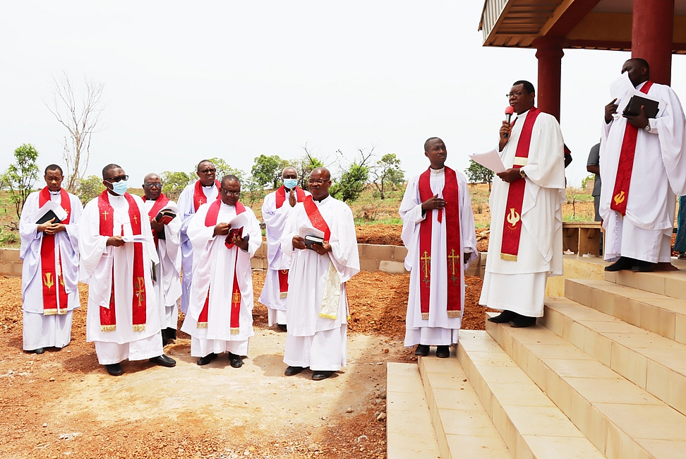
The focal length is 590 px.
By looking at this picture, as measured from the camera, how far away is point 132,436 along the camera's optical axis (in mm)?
4523

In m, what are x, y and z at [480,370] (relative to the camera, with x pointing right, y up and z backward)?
(1.05, -1.08, -4.49)

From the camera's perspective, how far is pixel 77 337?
26.9ft

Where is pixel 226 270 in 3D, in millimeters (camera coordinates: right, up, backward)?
(-1322, -459, -6645)

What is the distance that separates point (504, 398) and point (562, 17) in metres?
6.02

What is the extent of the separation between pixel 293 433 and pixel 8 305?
26.7 ft

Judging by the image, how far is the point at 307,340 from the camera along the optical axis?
6.18 metres

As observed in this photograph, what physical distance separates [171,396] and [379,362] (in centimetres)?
246

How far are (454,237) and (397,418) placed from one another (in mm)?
2069

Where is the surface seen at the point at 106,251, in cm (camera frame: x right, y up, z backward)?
(-253, -24, -629)

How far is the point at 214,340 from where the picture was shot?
6562mm

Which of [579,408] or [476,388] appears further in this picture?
[476,388]

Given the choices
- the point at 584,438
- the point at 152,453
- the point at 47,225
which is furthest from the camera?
the point at 47,225

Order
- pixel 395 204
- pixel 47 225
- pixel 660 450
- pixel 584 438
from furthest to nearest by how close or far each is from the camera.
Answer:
1. pixel 395 204
2. pixel 47 225
3. pixel 584 438
4. pixel 660 450

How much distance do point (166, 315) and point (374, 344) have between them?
8.95 ft

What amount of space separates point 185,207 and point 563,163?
4930 millimetres

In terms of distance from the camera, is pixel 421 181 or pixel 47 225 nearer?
pixel 421 181

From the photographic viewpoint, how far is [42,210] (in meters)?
7.37

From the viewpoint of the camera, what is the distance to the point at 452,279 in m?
5.81

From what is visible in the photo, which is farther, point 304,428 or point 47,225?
point 47,225

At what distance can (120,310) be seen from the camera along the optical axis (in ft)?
20.9

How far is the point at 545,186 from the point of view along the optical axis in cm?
512

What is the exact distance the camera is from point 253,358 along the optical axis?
693 centimetres
